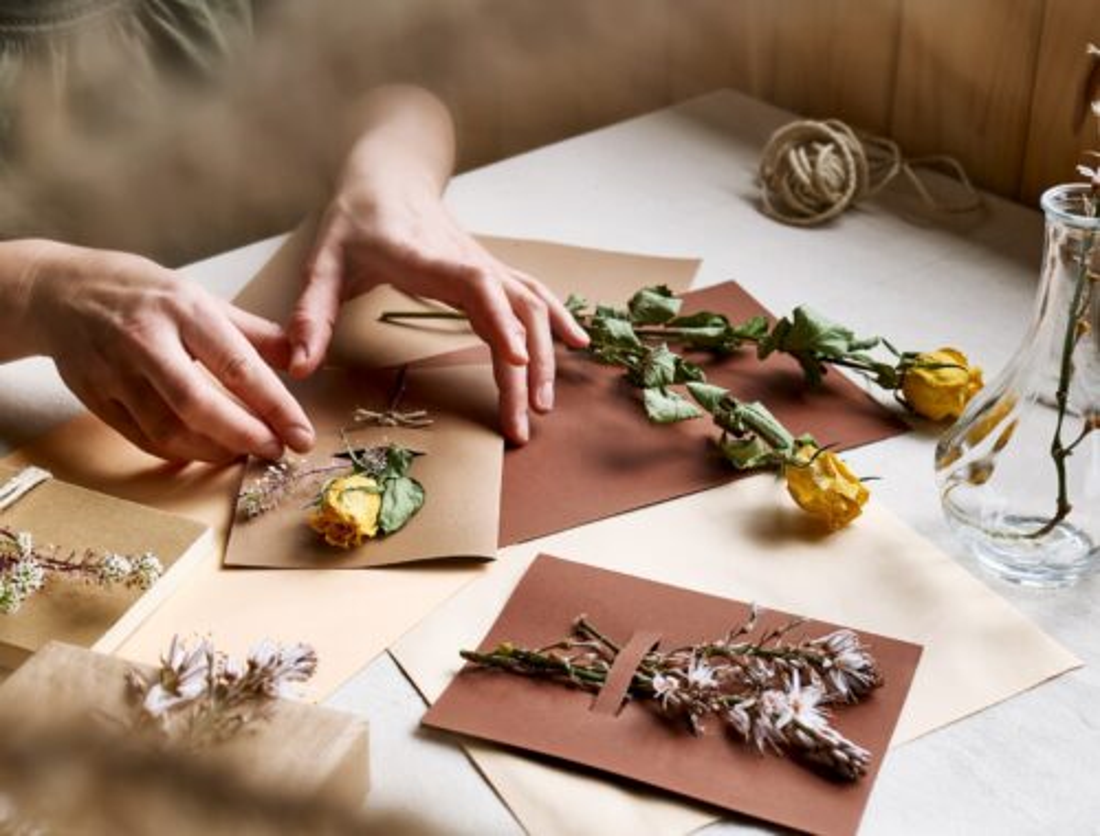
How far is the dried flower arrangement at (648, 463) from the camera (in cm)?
73.2
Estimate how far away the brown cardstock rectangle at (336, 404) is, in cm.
67.8
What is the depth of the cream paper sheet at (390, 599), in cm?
59.9
